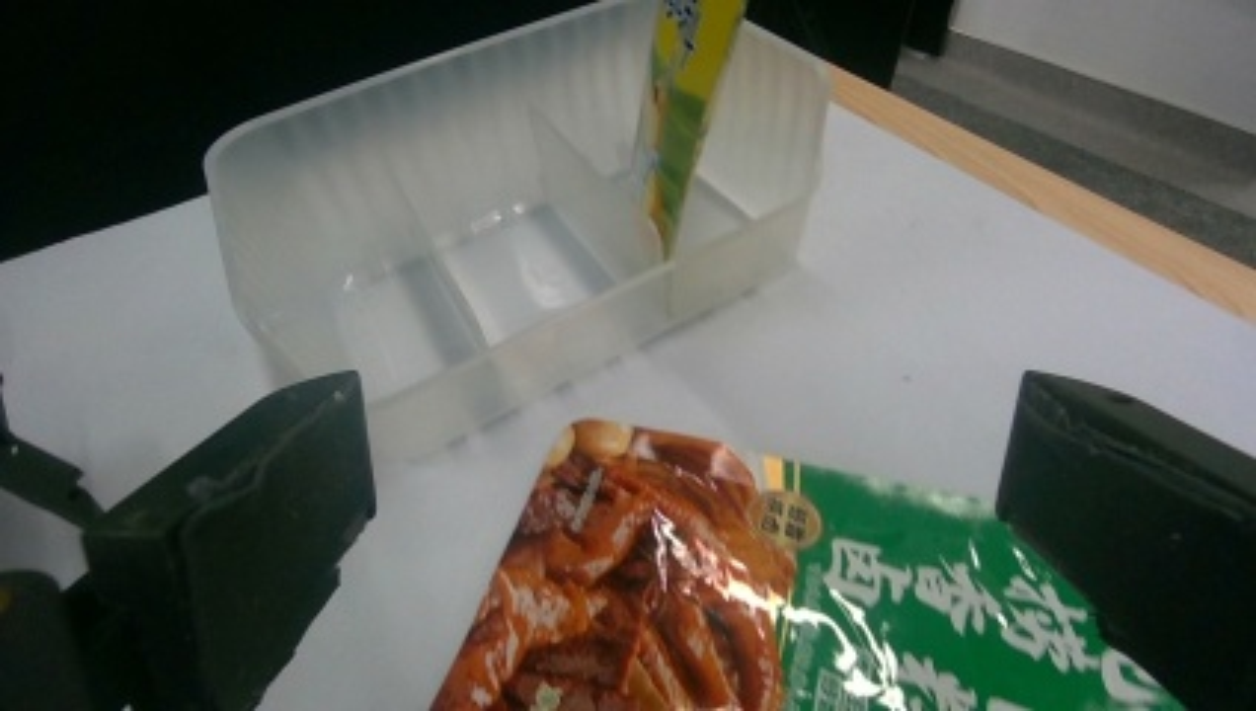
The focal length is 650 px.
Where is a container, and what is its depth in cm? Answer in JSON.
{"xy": [448, 134], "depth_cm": 32.0}
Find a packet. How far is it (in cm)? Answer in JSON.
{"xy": [667, 593], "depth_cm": 20.8}
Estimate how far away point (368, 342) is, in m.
0.31
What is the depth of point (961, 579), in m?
0.20
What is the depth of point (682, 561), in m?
0.21
